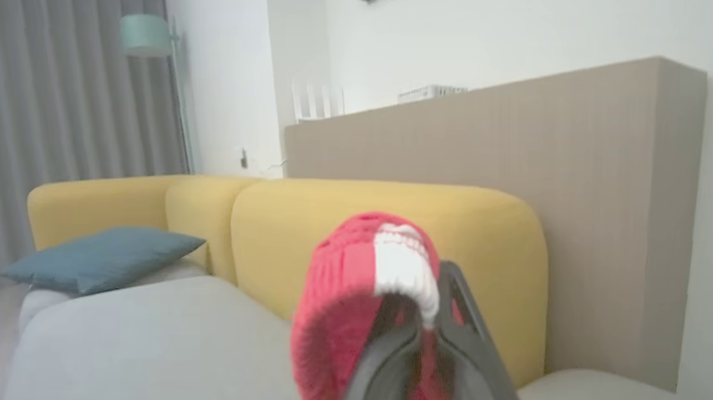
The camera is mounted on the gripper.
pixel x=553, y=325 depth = 0.782 metres
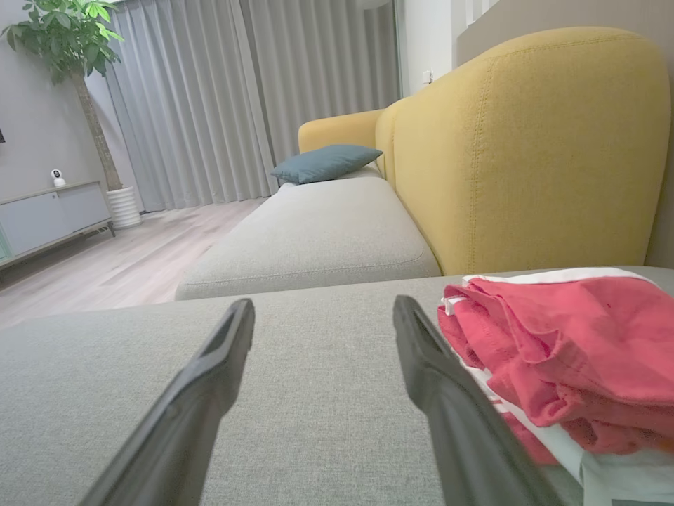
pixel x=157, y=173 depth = 3.934 metres
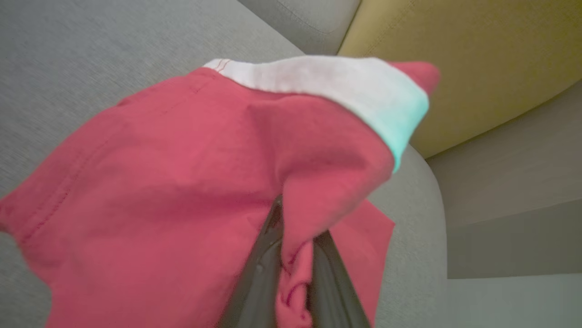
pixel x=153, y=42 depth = 0.208 metres
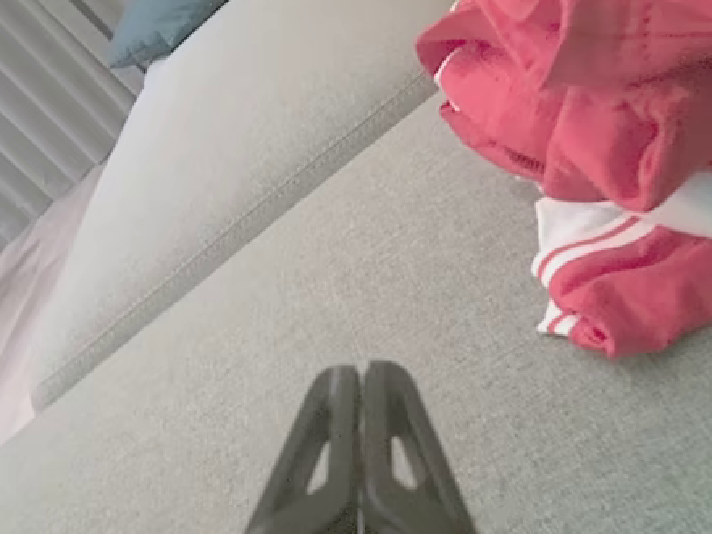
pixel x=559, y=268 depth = 0.222 metres
